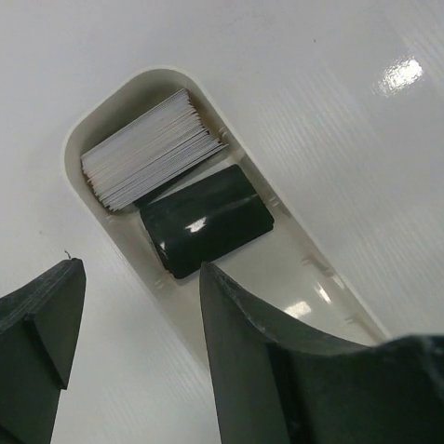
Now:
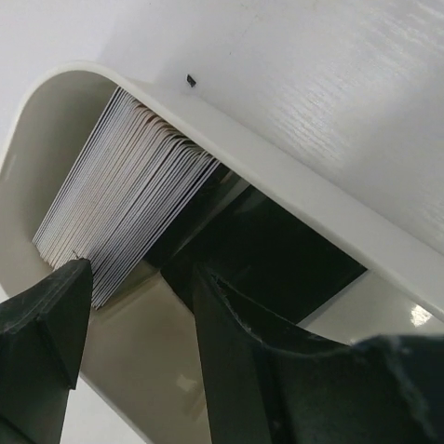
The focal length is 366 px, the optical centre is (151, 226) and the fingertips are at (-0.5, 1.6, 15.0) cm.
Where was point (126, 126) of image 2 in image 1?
[177, 111]
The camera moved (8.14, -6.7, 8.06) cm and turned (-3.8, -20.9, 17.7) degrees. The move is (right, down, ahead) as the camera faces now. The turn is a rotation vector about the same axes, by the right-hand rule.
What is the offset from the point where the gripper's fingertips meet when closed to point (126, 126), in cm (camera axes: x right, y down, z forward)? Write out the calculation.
Same point in image 1: (177, 111)
Lens distortion: small
Without the rotation = (177, 111) rotated by (3.8, 20.9, -17.7) degrees = (275, 49)
Parallax in x = 275 - 126 = 149 px
Pixels from centre = 275 - 151 = 124 px
Depth = (focal length * move right - pixels from centre * move ahead) / parallax = (366 * 8.14 - 124 * 8.06) / 149 = (2979.24 - 999.44) / 149 = 1979.8 / 149 = 13.3 cm
Right of the camera = (x - centre x) * depth / focal length = (126 - 151) * 13.3 / 366 = -0.9 cm
Down from the camera = (y - centre y) * depth / focal length = (126 - 226) * 13.3 / 366 = -3.6 cm
Offset = (right, down, depth) - fingertips = (-0.9, -3.6, 13.3) - (-0.5, 1.6, 15.0) = (-0.4, -5.2, -1.7) cm
If I closed now, would that point be between the fingertips? no
